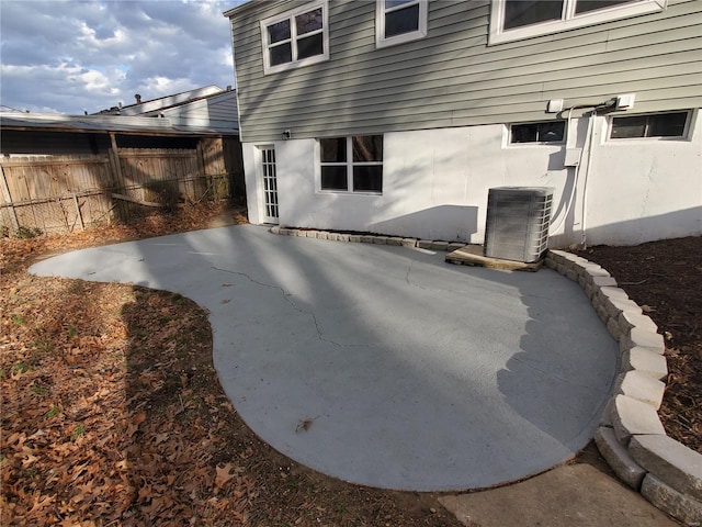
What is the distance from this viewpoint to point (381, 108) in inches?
273

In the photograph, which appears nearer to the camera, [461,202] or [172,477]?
[172,477]

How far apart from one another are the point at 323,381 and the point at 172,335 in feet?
6.11

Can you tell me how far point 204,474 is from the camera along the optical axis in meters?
2.02

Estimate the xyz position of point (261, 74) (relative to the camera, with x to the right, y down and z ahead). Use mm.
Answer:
(-2141, -4532, 8586)

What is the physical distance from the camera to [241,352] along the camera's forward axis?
329cm

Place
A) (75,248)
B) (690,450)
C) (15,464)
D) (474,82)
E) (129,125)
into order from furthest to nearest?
(129,125) > (75,248) > (474,82) > (15,464) > (690,450)

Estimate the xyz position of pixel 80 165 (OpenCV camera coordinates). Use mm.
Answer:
(-6859, -2490, 9094)

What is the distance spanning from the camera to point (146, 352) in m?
3.41

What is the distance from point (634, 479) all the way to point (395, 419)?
1250 mm

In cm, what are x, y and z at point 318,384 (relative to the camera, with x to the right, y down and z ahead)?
(-25, 93, 276)

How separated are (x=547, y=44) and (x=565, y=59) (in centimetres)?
35

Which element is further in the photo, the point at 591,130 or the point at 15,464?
the point at 591,130

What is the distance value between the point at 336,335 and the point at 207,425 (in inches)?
56.1

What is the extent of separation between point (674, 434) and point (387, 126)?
6.22 meters

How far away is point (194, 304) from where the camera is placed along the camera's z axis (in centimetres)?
444

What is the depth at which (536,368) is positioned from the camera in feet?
9.22

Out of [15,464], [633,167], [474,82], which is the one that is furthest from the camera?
[474,82]

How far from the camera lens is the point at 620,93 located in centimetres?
486

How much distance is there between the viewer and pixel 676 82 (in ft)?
14.9

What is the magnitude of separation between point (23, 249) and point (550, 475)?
9626 mm

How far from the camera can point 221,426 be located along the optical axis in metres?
2.41
